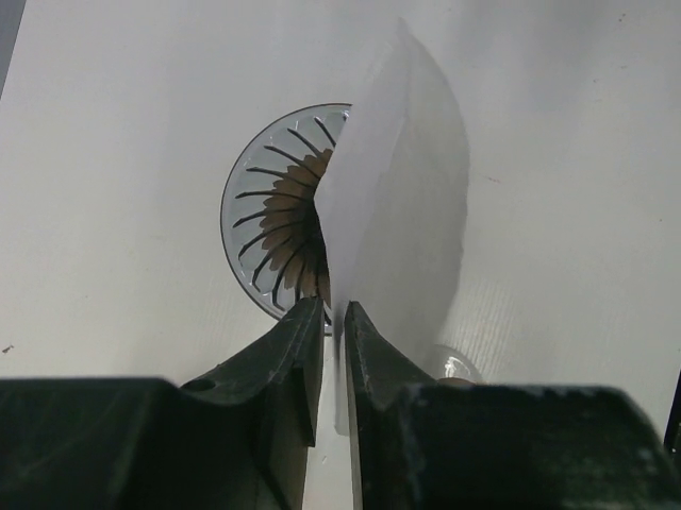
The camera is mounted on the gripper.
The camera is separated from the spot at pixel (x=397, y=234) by 39 cm.
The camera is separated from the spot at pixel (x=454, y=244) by 39 cm.
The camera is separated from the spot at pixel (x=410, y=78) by 39 cm.
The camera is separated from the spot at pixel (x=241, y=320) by 40 cm.
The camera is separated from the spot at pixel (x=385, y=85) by 39 cm.
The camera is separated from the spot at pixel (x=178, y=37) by 40 cm.
